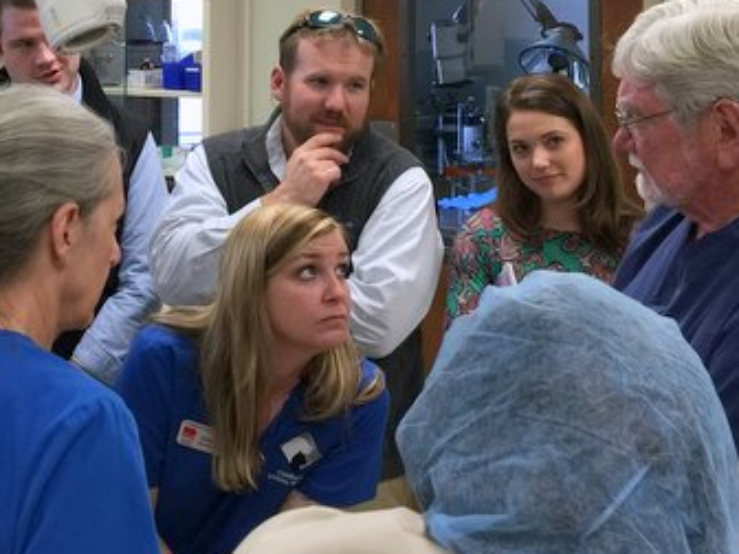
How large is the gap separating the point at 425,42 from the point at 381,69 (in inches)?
5.6

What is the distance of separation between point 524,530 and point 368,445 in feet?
4.19

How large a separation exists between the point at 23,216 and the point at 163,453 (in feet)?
3.26

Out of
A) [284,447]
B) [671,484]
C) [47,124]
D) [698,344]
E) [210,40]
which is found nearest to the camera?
[671,484]

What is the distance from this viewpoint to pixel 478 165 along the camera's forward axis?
13.9 ft

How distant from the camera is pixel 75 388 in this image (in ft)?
3.89

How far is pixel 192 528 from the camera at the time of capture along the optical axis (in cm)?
222

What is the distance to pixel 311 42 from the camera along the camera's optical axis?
2.47 m

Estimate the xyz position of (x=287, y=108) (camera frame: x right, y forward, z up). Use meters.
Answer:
(-0.14, 2.53, 0.28)

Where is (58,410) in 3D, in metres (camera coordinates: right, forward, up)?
(-0.24, 1.16, -0.10)

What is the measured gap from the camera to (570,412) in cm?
103

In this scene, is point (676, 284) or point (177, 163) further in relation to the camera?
point (177, 163)

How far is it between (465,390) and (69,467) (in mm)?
318

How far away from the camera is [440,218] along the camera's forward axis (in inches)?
165

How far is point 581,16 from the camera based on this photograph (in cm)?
397

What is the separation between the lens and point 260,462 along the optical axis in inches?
86.3

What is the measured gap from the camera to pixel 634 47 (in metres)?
1.69

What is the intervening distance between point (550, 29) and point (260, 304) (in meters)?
2.06

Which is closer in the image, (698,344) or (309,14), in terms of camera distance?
(698,344)

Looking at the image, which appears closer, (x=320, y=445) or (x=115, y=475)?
(x=115, y=475)

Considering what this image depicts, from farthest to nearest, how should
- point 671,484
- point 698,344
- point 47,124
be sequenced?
1. point 698,344
2. point 47,124
3. point 671,484

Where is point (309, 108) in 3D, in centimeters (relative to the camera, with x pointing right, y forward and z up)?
(-10, 249, 28)

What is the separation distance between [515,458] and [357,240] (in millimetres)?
1478
